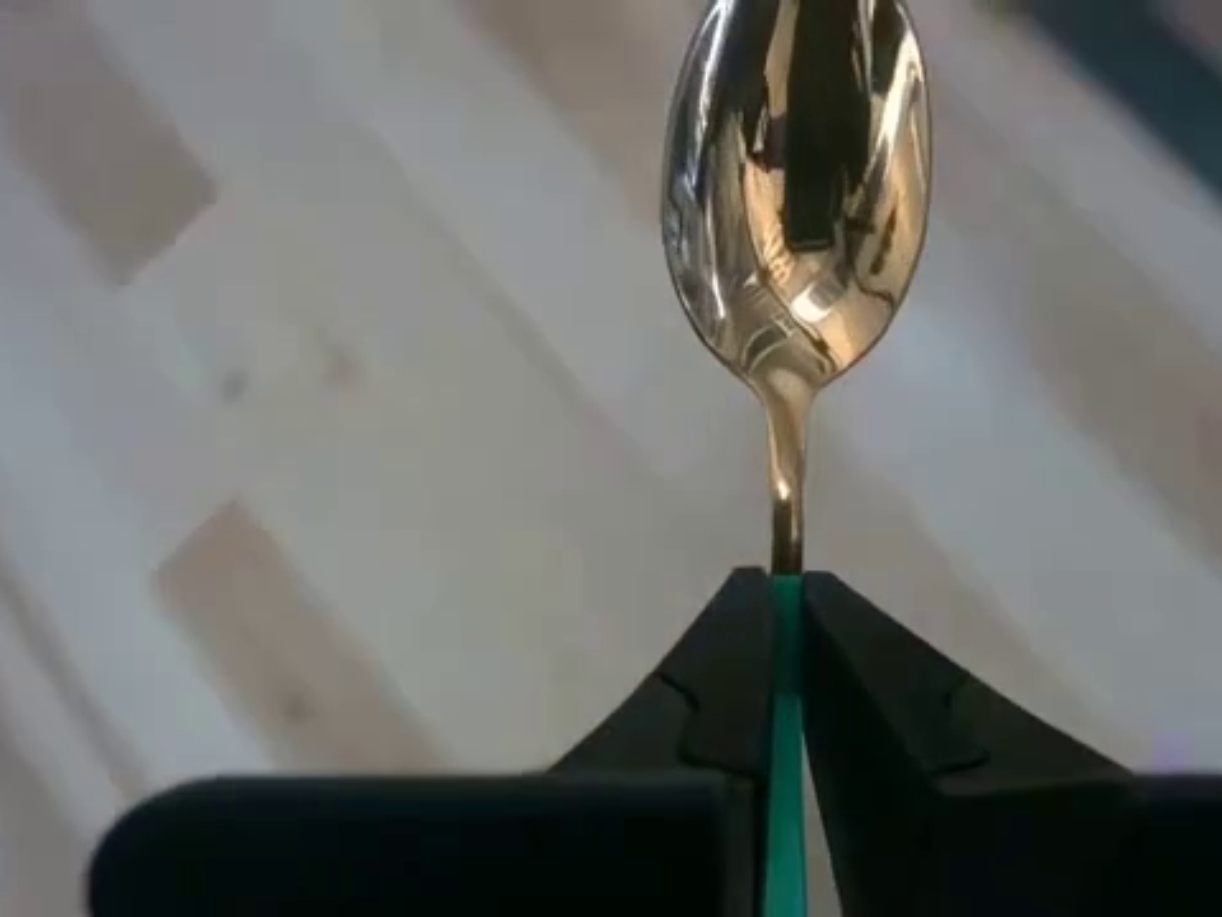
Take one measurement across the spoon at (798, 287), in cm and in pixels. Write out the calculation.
Real span ≈ 3.1 cm
Edge pixels: (675, 287), (907, 287)
Span in pixels = 907 − 675 = 232 px
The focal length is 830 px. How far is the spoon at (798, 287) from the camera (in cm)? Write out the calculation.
Distance from the camera = focal length × real span ÷ span in pixels = 830 × 3.1 ÷ 232 = 11.1 cm
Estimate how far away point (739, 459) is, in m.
0.219
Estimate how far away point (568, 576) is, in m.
0.225
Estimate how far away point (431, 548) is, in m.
0.232
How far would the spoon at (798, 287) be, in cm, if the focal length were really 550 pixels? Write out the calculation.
Distance from the camera = focal length × real span ÷ span in pixels = 550 × 3.1 ÷ 232 = 7.3 cm
